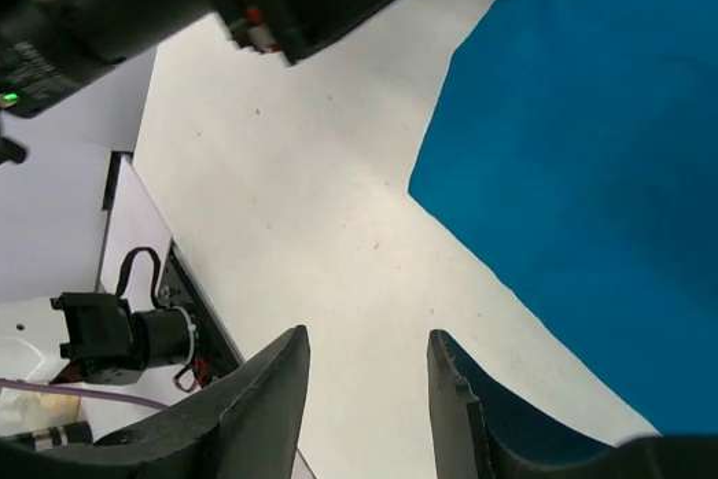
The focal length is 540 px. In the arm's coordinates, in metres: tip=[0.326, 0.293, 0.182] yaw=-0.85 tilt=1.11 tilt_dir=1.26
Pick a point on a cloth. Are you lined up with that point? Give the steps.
Cloth: at (626, 148)
Going straight down, the gripper lands at: (599, 316)
Error right in the picture: about 0.014 m
Error up in the picture: about 0.075 m
Picture right, in the arm's axes = (cos(yaw), sin(yaw)) = (cos(-0.85), sin(-0.85)) = (0.660, -0.751)
Picture up, in the arm's axes = (-sin(yaw), cos(yaw)) = (0.751, 0.660)
Move = error right * picture right + error up * picture up = 0.014 * (0.660, -0.751) + 0.075 * (0.751, 0.660) = (0.066, 0.039) m
New position = tip + move = (0.326, 0.293) + (0.066, 0.039) = (0.392, 0.332) m
Length of the move = sqrt(0.066^2 + 0.039^2) = 0.077 m
Lined up (within 0.02 m)? 0.077 >= 0.02, so no
